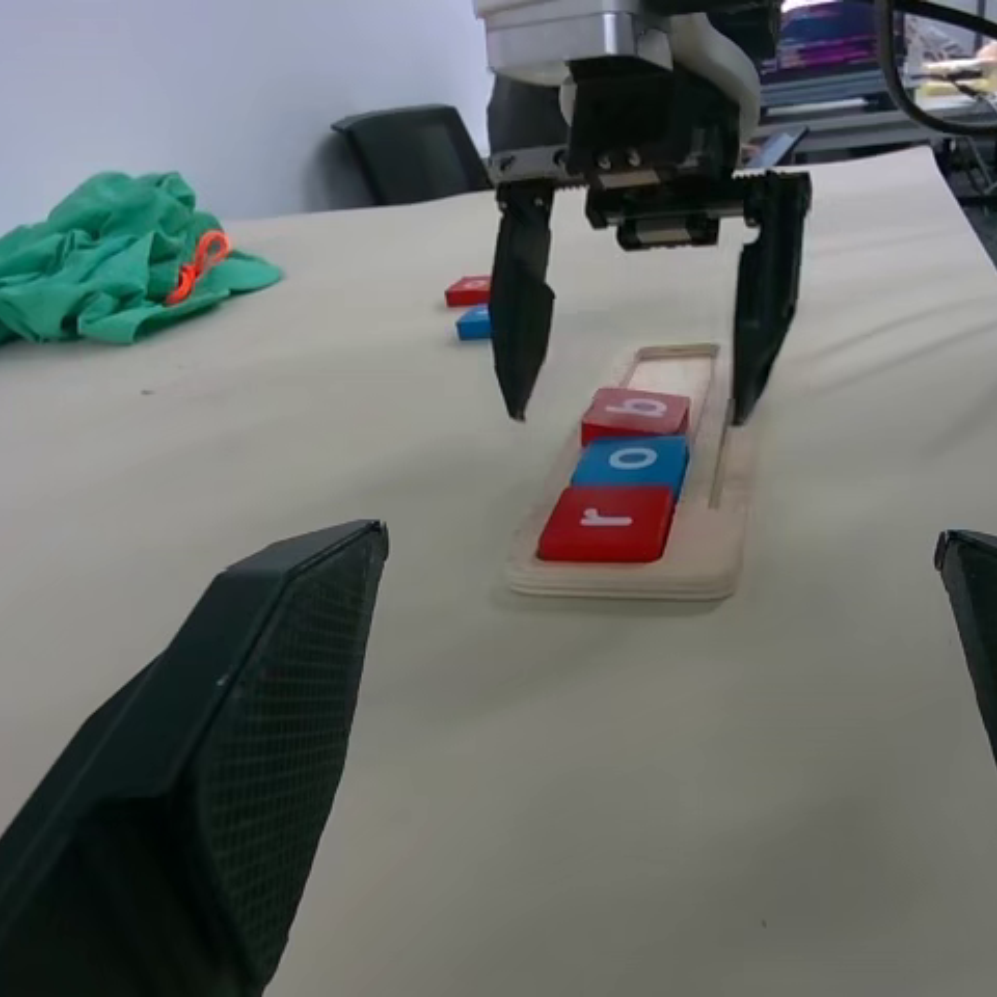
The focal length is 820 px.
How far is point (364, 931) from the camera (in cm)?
11.6
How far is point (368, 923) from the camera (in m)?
0.12
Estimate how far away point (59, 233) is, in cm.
51.8
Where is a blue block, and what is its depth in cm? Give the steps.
Position in the image: (632, 457)
Endpoints: (583, 454), (686, 469)
Span in pixels = √((686 - 583)² + (469 - 454)²) = 104 px
Physical span ≈ 3.0 cm
Depth = focal length × physical span / span in pixels = 820 × 3.0 / 104 = 23.7 cm
